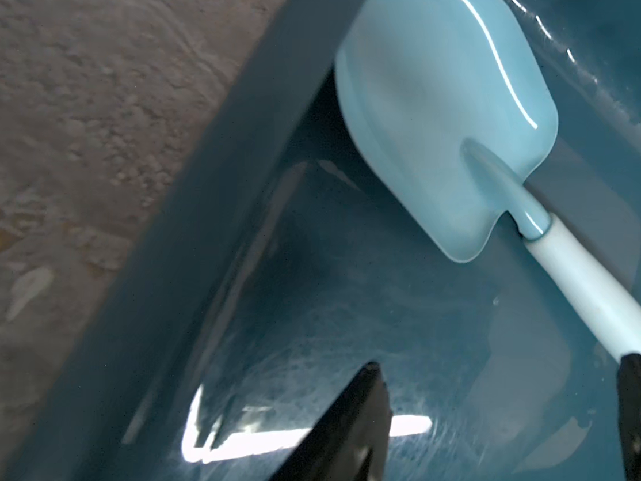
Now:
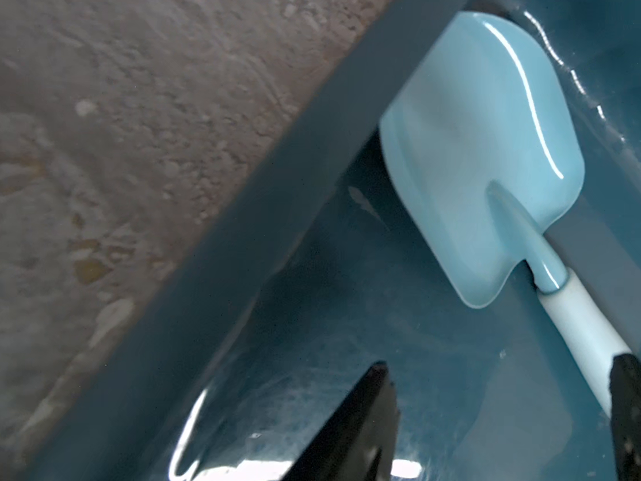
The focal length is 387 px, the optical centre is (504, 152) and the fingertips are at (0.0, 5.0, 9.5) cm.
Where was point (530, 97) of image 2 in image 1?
[494, 49]
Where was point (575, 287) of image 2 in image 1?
[560, 231]
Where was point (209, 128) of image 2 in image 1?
[113, 82]
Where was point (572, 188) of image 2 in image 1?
[548, 136]
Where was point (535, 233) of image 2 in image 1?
[515, 184]
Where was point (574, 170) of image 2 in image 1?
[548, 118]
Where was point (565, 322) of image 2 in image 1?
[554, 266]
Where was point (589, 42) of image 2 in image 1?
out of view
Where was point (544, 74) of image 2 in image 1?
[506, 24]
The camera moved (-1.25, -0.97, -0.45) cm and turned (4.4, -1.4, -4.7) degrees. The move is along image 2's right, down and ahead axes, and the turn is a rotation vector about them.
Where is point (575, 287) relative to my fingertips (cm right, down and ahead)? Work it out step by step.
Match in image 1: (560, 231)
Lens distortion: small
With the camera's turn undone = (560, 231) rotated by (-4.4, 1.4, 4.7) degrees = (563, 268)
Parallax in y = 268 - 287 = -19 px
Pixels from centre = 268 - 152 = 116 px
Depth = (focal length * move down - pixels from centre * move ahead) / parallax = (387 * (-0.97) - 116 * (-0.45)) / (-19) = (-375.39 - (-52.2)) / (-19) = -323.19 / (-19) = 17.0 cm
Right of the camera: about 3.2 cm
Down from the camera: about 5.5 cm
Offset = (right, down, depth) - fingertips = (3.2, 5.5, 17.0) - (0.0, 5.0, 9.5) = (3.2, 0.5, 7.5) cm
Between the fingers? no
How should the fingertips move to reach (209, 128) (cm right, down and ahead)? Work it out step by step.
Match in image 1: (113, 82)
Lens distortion: small
With the camera's turn undone = (113, 82) rotated by (-4.4, 1.4, 4.7) degrees = (142, 83)
Parallax in x = 142 - 209 = -67 px
Pixels from centre = 142 - 504 = -362 px
Depth = (focal length * move right - pixels from centre * move ahead) / parallax = (387 * (-1.25) - (-362) * (-0.45)) / (-67) = (-483.75 - 162.9) / (-67) = -646.65 / (-67) = 9.7 cm
Right of the camera = (x - centre x) * depth / focal length = (209 - 504) * 9.7 / 387 = -7.4 cm
Down from the camera = (y - centre y) * depth / focal length = (128 - 152) * 9.7 / 387 = -0.6 cm
Offset = (right, down, depth) - fingertips = (-7.4, -0.6, 9.7) - (0.0, 5.0, 9.5) = (-7.4, -5.6, 0.2) cm
Between the fingers? no
